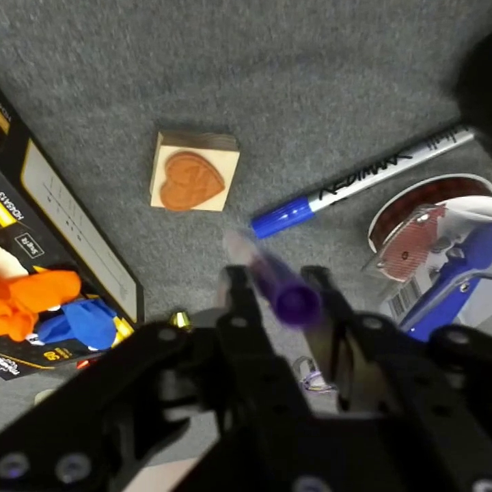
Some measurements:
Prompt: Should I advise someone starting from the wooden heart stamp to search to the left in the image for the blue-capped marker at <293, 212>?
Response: no

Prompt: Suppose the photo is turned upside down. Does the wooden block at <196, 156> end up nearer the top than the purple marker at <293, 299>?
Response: no

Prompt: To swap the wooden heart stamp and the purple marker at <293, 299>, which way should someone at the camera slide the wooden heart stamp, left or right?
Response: right

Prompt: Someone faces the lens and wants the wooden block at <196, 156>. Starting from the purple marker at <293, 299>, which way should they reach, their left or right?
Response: right

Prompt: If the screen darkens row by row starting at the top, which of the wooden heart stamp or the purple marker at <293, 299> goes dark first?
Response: the wooden heart stamp

